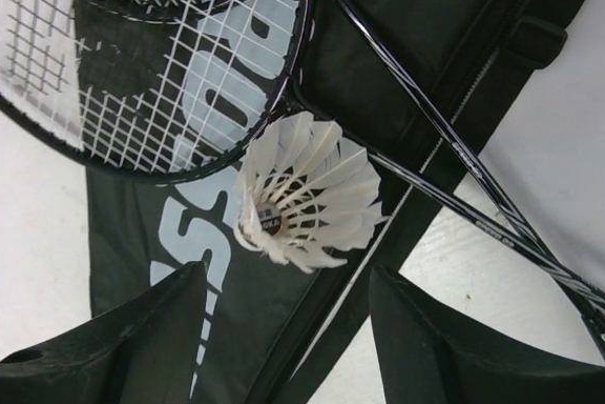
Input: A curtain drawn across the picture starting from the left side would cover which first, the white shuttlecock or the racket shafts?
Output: the white shuttlecock
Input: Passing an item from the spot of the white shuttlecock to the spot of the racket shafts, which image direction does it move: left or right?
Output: right
